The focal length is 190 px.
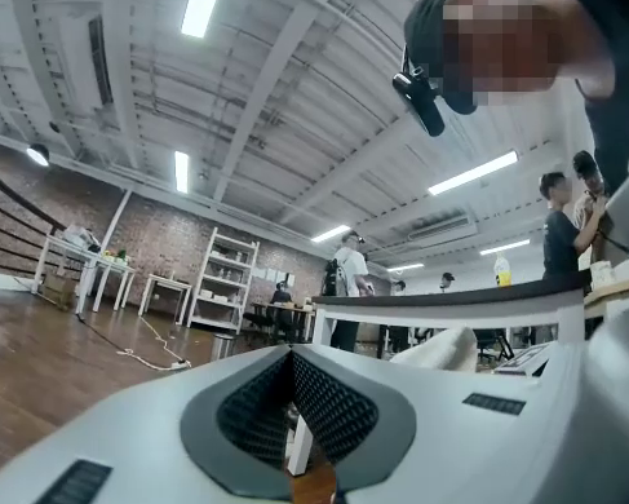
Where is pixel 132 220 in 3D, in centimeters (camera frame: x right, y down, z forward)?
(-380.0, -66.4, 306.8)

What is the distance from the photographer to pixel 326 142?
2.54 meters

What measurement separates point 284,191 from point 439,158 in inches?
110.01

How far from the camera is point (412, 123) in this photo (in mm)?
1811

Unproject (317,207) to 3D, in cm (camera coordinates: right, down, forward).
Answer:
(6.5, -99.3, 427.9)

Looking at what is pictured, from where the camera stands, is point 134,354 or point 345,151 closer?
point 134,354

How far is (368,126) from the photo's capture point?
7.166 feet

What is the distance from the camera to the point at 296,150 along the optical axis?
2.73 m

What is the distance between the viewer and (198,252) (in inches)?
151.32

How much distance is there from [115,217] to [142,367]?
12.052 ft

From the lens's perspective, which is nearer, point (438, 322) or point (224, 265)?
point (438, 322)

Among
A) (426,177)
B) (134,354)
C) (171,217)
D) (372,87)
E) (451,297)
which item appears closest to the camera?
(451,297)

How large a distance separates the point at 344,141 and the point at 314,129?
1.438 ft

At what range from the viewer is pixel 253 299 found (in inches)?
172.37

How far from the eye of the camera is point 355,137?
2.39 metres

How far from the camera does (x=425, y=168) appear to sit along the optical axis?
2.71 metres

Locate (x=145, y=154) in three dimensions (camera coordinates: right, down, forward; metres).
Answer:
(-3.331, -1.970, 2.807)

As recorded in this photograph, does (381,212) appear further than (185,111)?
Yes

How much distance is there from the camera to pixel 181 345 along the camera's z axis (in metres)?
1.88

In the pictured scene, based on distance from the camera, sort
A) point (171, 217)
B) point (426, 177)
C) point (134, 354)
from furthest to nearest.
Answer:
point (171, 217) → point (426, 177) → point (134, 354)

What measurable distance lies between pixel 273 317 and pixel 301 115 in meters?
3.26

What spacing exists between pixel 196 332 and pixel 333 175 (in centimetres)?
339.9

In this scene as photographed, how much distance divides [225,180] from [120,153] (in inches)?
94.89
